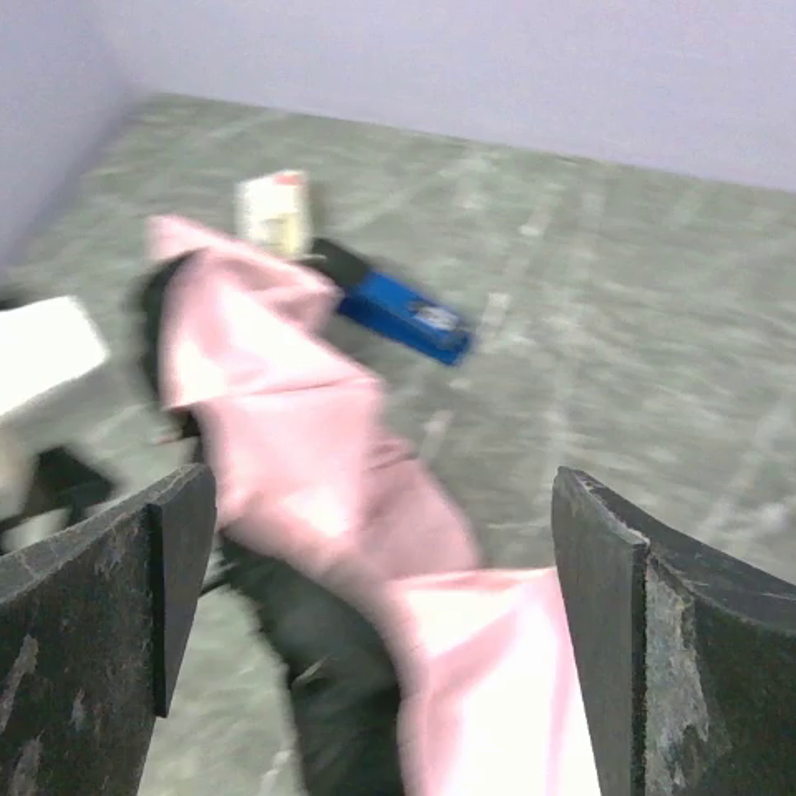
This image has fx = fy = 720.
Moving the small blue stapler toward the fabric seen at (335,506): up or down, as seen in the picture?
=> down
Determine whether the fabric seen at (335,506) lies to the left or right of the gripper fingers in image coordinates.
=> left
